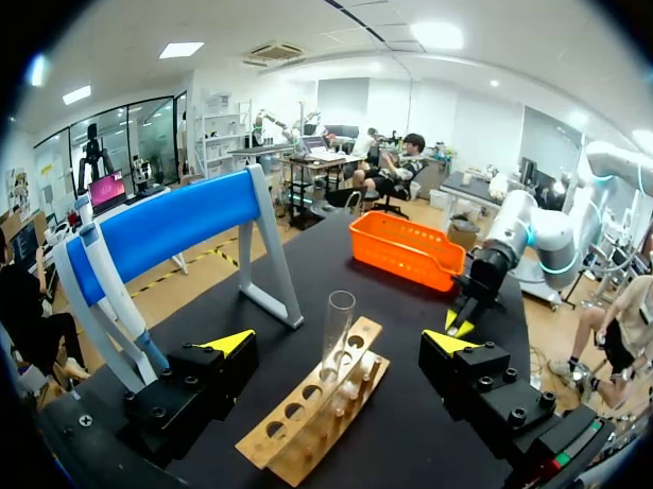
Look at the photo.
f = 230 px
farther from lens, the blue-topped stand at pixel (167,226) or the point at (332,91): The point at (332,91)
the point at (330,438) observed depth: 20.4 cm
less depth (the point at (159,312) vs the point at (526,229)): The point at (526,229)
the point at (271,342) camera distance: 35.6 cm
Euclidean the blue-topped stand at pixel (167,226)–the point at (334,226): 58.2 cm
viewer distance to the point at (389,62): 299.8 cm
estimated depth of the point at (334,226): 74.7 cm
